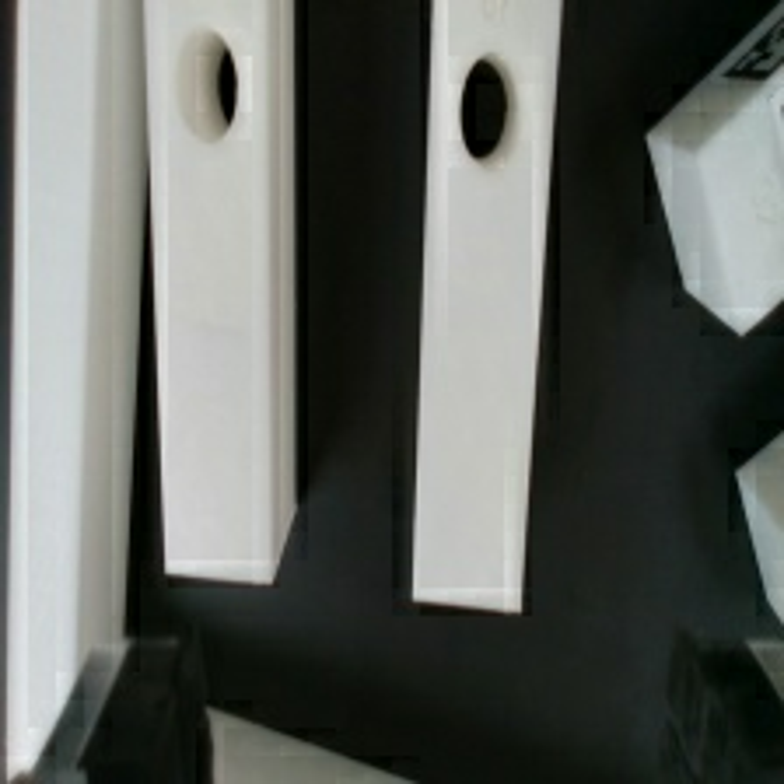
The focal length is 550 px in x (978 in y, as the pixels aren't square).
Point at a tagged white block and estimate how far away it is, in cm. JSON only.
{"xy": [488, 176], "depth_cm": 13.7}
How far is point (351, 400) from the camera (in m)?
0.178
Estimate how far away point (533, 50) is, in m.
0.132
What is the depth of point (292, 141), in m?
0.163
